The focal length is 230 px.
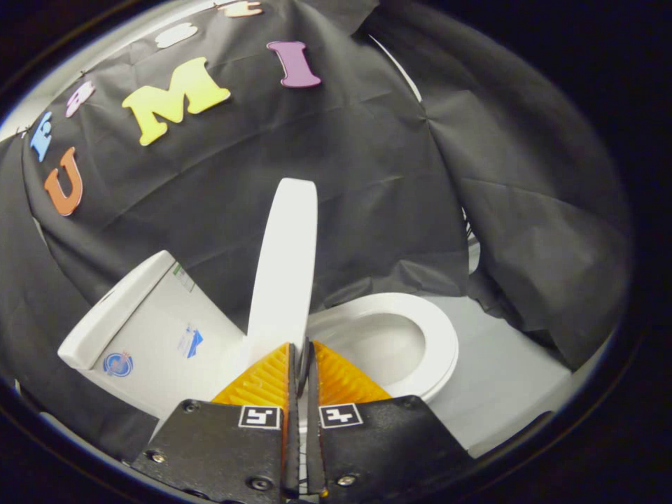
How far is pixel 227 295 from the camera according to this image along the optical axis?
0.97m

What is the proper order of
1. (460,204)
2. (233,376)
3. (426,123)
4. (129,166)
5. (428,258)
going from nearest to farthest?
(233,376)
(129,166)
(426,123)
(460,204)
(428,258)

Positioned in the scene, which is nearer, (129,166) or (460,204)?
(129,166)

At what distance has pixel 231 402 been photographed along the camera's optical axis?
0.07 meters

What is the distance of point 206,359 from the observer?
346mm

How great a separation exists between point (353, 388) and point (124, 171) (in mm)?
1050

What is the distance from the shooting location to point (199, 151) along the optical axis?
0.64 m

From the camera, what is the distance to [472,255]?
3.727 feet

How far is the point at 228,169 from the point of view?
2.358 feet

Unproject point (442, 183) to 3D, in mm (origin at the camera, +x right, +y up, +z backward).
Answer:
(485, 343, -884)

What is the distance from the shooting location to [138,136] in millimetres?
491

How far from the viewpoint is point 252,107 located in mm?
625

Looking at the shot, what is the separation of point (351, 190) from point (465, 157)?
0.51 meters

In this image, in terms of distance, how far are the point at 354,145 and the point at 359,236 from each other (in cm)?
45.3

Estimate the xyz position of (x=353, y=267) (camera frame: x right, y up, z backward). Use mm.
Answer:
(83, -81, -1074)

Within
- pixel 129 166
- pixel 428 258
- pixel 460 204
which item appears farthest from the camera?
pixel 428 258

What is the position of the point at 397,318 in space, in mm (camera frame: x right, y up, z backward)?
(143, -170, -476)

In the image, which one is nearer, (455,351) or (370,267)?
(455,351)

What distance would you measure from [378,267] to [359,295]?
0.19m

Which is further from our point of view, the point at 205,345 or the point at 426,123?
the point at 426,123

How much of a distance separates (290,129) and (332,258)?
66.3cm

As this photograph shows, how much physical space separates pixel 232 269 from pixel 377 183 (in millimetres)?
767

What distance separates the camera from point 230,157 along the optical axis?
27.60 inches
